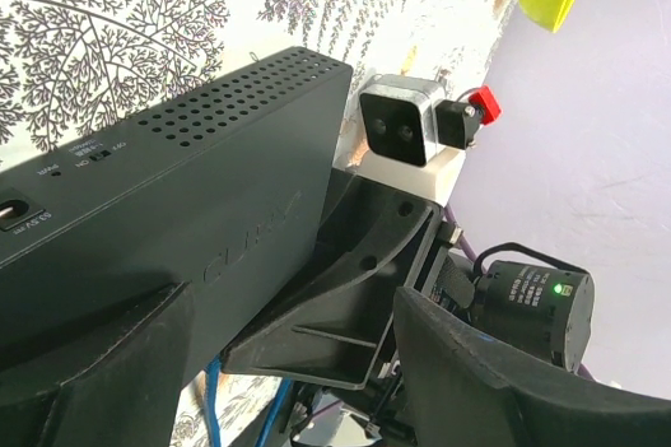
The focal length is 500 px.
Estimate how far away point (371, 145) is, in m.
0.293
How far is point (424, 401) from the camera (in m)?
0.114
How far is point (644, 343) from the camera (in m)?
0.648
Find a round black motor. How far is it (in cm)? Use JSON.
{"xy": [536, 308], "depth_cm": 27.5}
